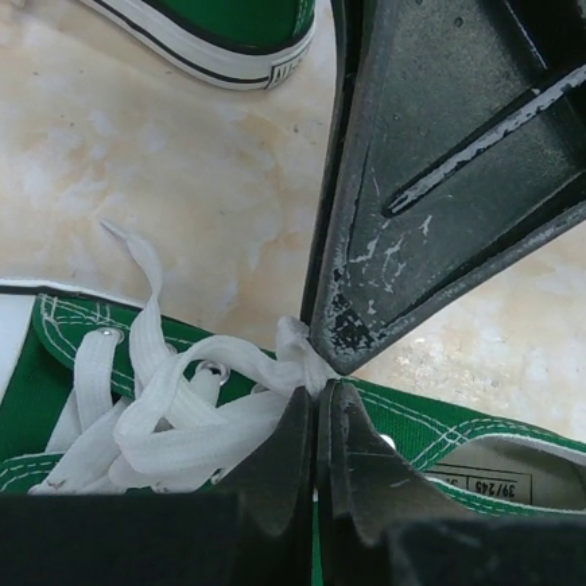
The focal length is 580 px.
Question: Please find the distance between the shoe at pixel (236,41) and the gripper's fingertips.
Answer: Estimated at 160 mm.

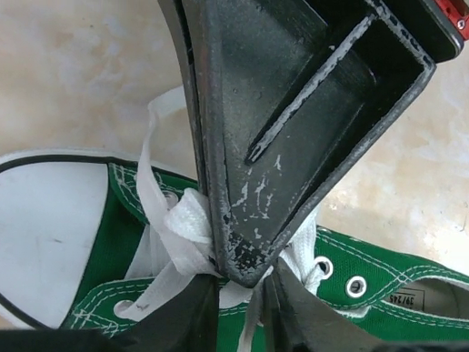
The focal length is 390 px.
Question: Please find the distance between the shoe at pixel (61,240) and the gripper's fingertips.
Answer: Estimated at 72 mm.

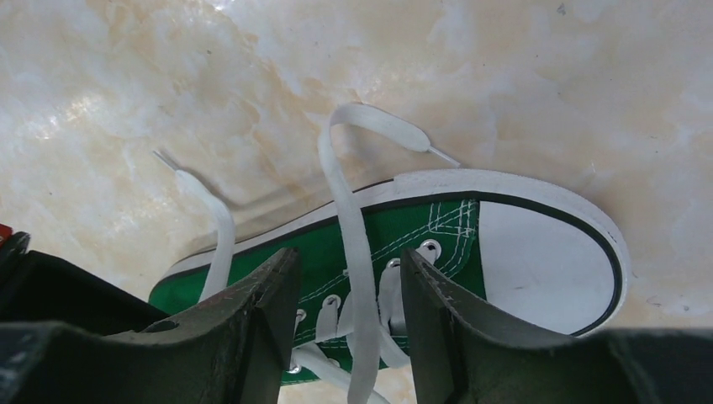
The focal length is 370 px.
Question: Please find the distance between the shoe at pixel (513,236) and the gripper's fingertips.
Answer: Estimated at 67 mm.

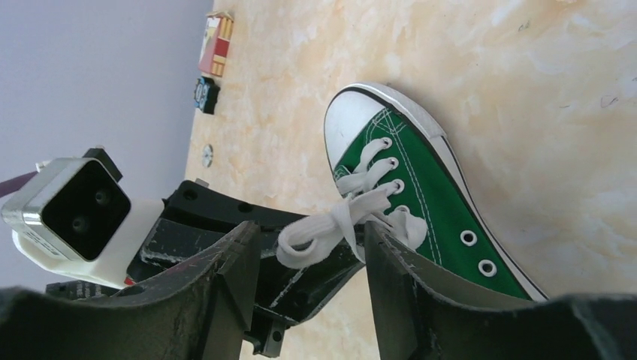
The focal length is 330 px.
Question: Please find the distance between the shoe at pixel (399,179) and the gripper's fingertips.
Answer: Estimated at 73 mm.

